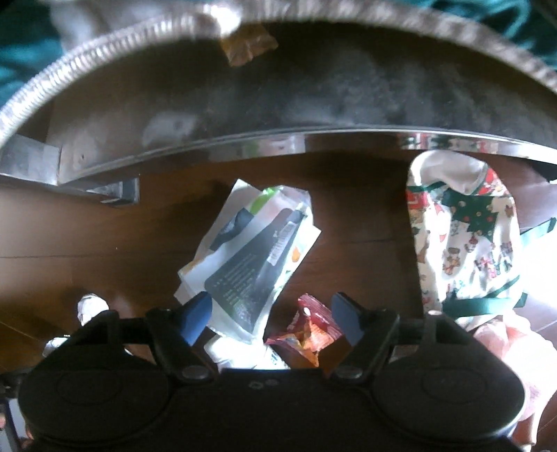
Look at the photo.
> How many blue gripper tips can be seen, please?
Two
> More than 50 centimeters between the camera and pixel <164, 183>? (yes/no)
No
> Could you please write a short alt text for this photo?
A black gripper with blue tips hovers over crumpled wrappers and a patterned fabric item on a dark wooden floor.
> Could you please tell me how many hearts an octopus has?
Three hearts
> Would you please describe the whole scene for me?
A black gripper reaches in over a dark wooden floor scattered with litter, including a white and grey wrapper and a crumpled red one. On the right lies a white fabric item with a colourful print and green trim. A curved dark metal piece with some teal material crosses the top of the view.
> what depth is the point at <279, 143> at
Approx. 13.6 centimeters
